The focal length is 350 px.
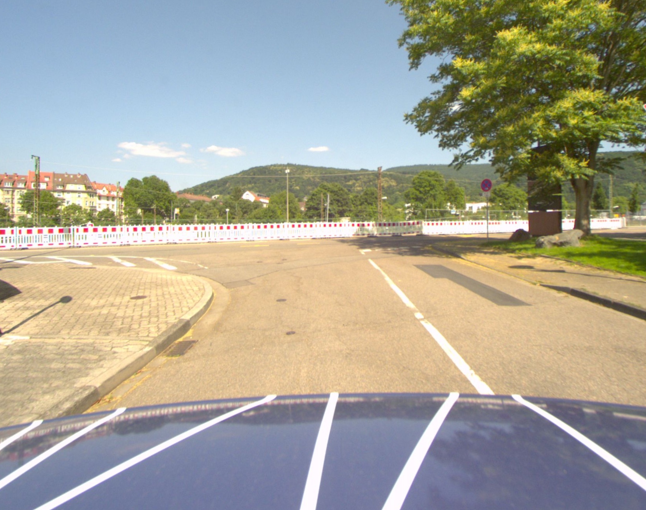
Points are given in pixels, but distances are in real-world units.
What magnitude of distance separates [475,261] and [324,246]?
27.7 ft

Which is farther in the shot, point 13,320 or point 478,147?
point 478,147

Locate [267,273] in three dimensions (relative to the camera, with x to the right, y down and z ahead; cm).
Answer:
(-161, 51, 1069)

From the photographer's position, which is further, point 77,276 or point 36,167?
point 36,167

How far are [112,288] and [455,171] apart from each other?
441 inches

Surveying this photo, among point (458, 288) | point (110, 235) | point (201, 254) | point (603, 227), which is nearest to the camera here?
point (458, 288)

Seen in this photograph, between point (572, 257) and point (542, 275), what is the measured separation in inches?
83.8

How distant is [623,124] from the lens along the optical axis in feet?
32.9

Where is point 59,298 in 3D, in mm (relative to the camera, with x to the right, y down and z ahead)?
(-5153, 816, 7279)

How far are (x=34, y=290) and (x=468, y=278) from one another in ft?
33.0

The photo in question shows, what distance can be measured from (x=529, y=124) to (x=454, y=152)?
665 centimetres

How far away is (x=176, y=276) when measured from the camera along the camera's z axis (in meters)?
11.0

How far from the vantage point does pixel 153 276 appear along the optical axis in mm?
11221

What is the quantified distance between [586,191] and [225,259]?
14.1 metres

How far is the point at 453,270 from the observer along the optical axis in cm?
1081

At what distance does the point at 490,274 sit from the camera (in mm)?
10009

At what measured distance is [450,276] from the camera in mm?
9765

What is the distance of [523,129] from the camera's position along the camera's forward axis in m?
9.95

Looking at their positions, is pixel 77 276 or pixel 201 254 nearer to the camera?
pixel 77 276

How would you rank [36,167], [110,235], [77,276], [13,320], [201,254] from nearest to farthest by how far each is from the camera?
[13,320] < [77,276] < [201,254] < [110,235] < [36,167]

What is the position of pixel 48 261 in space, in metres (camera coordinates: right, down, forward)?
(-10.31, 0.16, 13.84)

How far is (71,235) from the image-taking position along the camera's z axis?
18.1 m

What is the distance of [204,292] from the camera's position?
798cm
